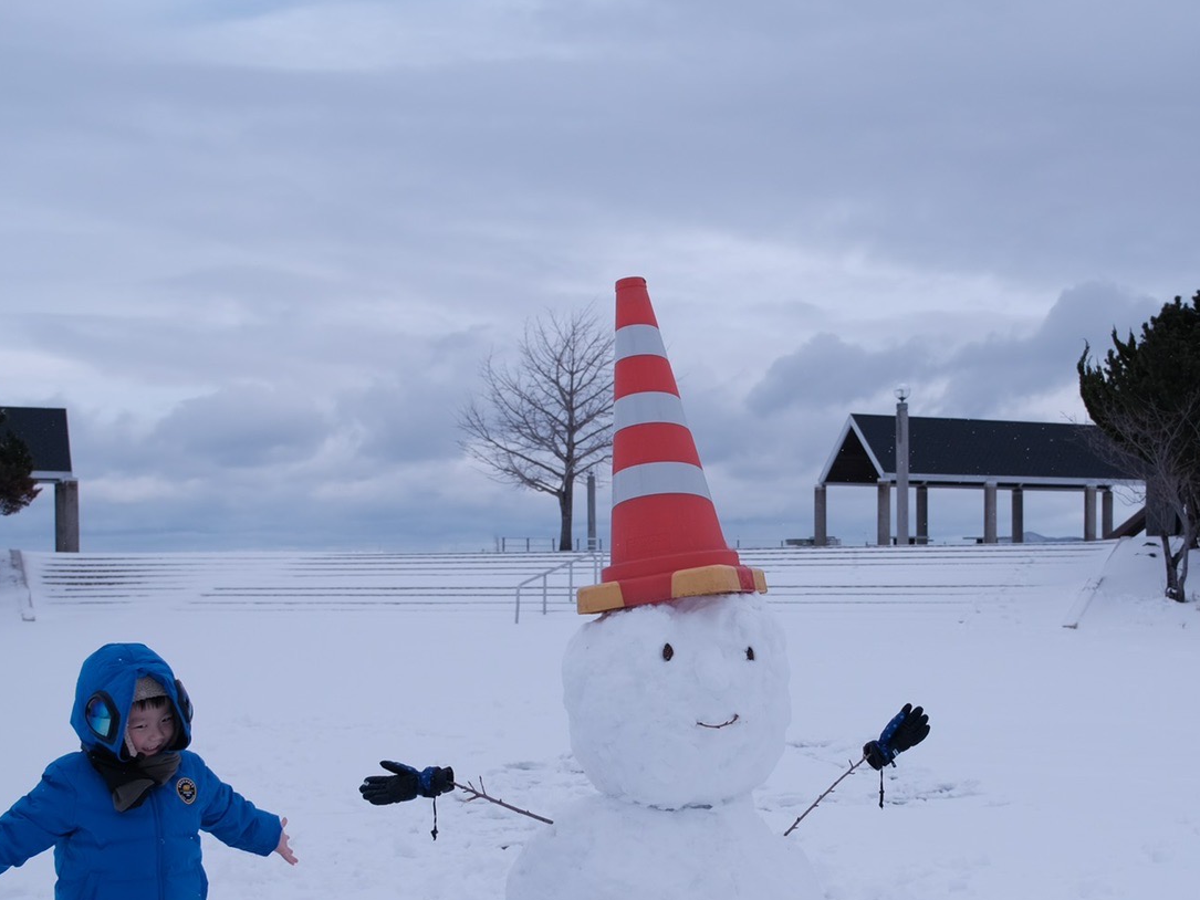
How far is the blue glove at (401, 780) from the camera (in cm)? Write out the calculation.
Opposite edges: (359, 788), (453, 775)
True size ≈ 30.6 cm
Apparent size = √((453 - 359)² + (788 - 775)²) = 95 px
Focal length ≈ 1230 px
Depth = focal length · true size / apparent size = 1230 · 30.6 / 95 = 396.2 cm
